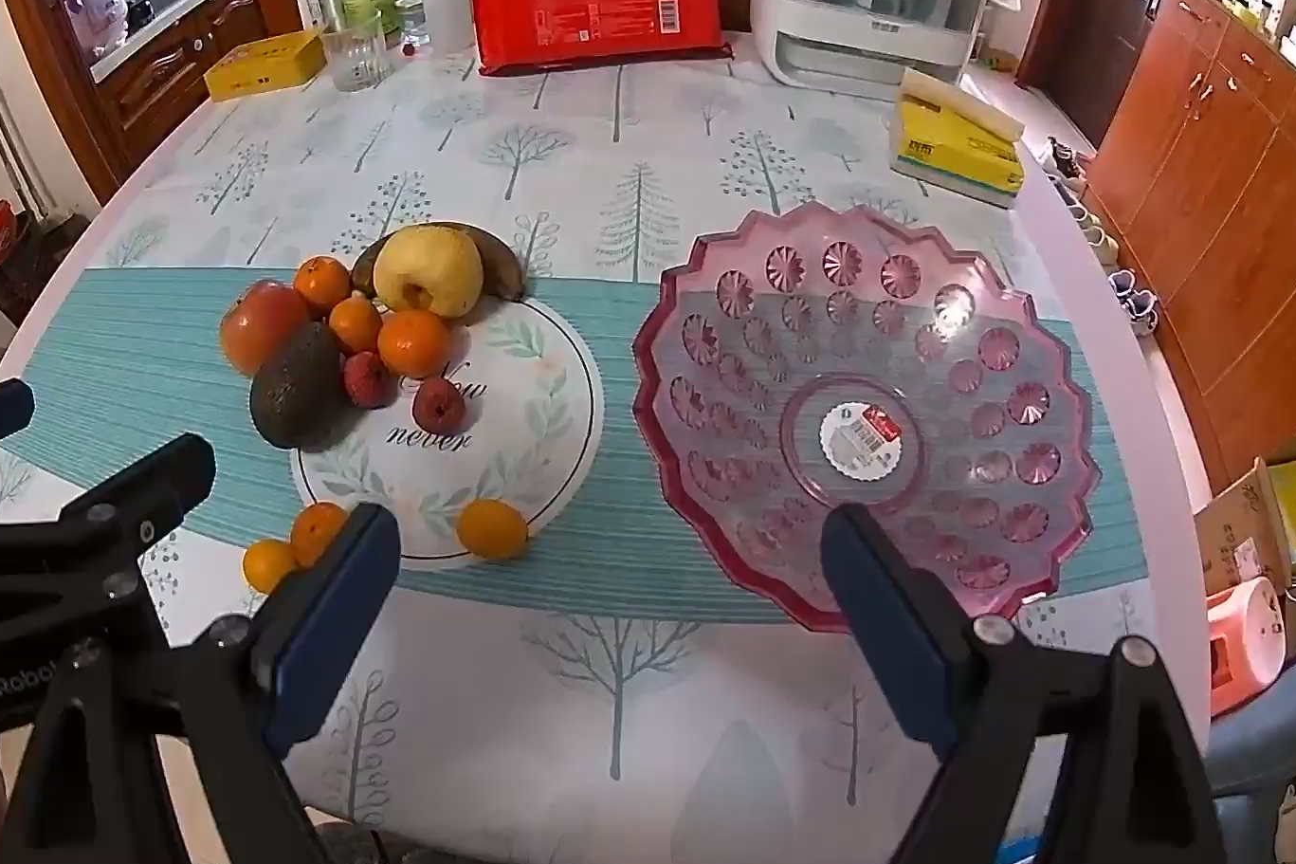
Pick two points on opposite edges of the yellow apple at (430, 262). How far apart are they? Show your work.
Physical span ≈ 5.3 cm
Edges: (423, 308), (436, 226)
Span in pixels = √((436 - 423)² + (308 - 226)²) = 83 px
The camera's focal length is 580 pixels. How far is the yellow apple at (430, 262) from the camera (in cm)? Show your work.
Distance from the camera = focal length × physical span / span in pixels = 580 × 5.3 / 83 = 37.0 cm
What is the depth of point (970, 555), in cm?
24.4
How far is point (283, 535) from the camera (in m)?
0.289
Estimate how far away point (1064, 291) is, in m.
0.403
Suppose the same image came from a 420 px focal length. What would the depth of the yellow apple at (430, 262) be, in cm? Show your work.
Distance from the camera = focal length × physical span / span in pixels = 420 × 5.3 / 83 = 26.8 cm
